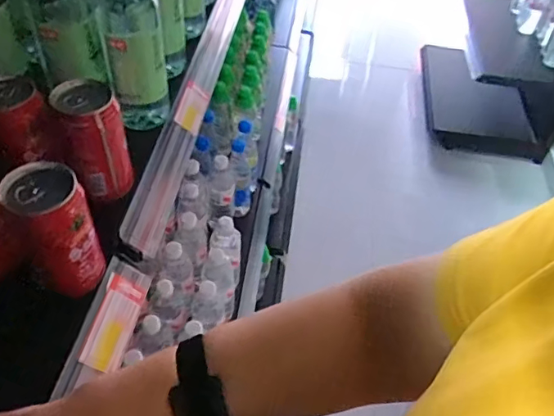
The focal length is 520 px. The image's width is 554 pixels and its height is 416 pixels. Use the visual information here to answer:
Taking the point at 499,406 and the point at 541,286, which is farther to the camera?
the point at 541,286

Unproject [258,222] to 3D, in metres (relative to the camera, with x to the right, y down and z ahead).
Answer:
(-0.054, 0.043, 1.566)

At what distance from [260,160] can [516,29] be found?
40.47 inches

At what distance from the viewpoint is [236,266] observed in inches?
42.27

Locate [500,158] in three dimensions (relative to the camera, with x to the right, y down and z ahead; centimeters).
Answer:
(87.3, -19.4, 201.4)

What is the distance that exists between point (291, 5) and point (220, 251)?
1349mm

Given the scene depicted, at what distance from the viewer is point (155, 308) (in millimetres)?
961

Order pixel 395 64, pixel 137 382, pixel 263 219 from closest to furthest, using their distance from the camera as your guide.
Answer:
pixel 137 382, pixel 263 219, pixel 395 64

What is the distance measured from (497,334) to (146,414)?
0.778ft

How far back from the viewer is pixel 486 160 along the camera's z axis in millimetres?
2029

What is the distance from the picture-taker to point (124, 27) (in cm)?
55.2

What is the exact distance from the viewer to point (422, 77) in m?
2.266

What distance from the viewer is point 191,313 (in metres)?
1.010

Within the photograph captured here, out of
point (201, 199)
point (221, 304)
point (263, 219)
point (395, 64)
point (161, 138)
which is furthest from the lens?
point (395, 64)

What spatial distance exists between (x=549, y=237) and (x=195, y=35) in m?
0.673

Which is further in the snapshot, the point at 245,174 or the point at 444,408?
the point at 245,174

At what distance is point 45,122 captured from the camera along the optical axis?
51.3 centimetres

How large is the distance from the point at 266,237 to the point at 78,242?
46.74 inches

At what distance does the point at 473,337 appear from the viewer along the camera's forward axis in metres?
0.276

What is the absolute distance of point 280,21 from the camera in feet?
6.743

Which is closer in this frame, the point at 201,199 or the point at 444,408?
the point at 444,408

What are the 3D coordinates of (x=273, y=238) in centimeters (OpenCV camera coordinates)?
(-1.0, 10.0, 170.6)

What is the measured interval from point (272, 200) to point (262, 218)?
0.210 feet
